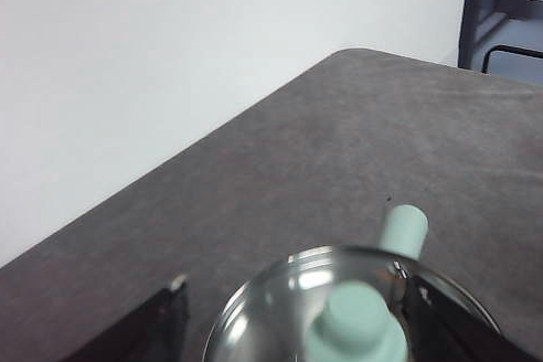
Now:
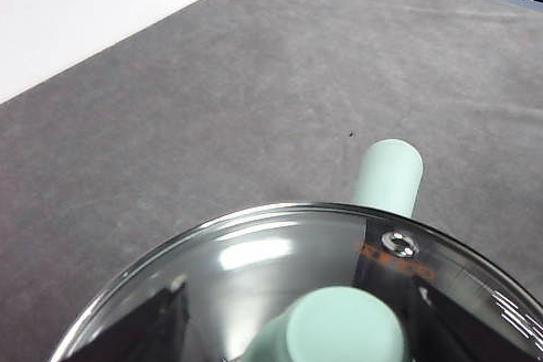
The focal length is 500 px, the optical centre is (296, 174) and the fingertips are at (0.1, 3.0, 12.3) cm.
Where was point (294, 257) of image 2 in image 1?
[339, 279]
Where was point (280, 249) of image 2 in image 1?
[330, 277]
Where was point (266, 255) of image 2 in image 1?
[322, 281]
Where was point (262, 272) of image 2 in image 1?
[320, 289]
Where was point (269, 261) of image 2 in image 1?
[324, 283]
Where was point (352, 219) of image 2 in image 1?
[372, 256]
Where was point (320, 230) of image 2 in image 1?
[354, 264]
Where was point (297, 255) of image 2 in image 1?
[341, 278]
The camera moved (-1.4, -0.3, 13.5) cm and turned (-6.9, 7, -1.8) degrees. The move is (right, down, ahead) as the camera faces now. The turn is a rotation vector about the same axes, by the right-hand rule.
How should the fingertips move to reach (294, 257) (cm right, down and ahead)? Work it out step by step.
Match in image 1: (339, 279)
Lens distortion: small
Corrected for the turn = (339, 279) rotated by (6.9, -7, 1.8) degrees = (275, 217)
Parallax in y = 217 - 257 = -40 px
Pixels from centre = 217 - 174 = 43 px
Depth = (focal length · move down - pixels from centre · move ahead) / parallax = (500 · (-0.3) - 43 · 13.5) / (-40) = (-150 - 580.5) / (-40) = -730.5 / (-40) = 18.3 cm
Right of the camera = (x - centre x) · depth / focal length = (294 - 296) · 18.3 / 500 = -0.1 cm
Down from the camera = (y - centre y) · depth / focal length = (257 - 174) · 18.3 / 500 = 3.0 cm
Offset = (right, down, depth) - fingertips = (-0.1, 3.0, 18.3) - (0.1, 3.0, 12.3) = (-0.2, 0.0, 6.0) cm
Between the fingers? no
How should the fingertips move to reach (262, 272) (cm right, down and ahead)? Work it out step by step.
Match in image 1: (320, 289)
Lens distortion: small
Corrected for the turn = (320, 289) rotated by (6.9, -7, 1.8) degrees = (256, 227)
Parallax in y = 227 - 272 = -45 px
Pixels from centre = 227 - 174 = 53 px
Depth = (focal length · move down - pixels from centre · move ahead) / parallax = (500 · (-0.3) - 53 · 13.5) / (-45) = (-150 - 715.5) / (-45) = -865.5 / (-45) = 19.2 cm
Right of the camera = (x - centre x) · depth / focal length = (262 - 296) · 19.2 / 500 = -1.3 cm
Down from the camera = (y - centre y) · depth / focal length = (272 - 174) · 19.2 / 500 = 3.8 cm
Offset = (right, down, depth) - fingertips = (-1.3, 3.8, 19.2) - (0.1, 3.0, 12.3) = (-1.4, 0.8, 6.9) cm
Between the fingers? no
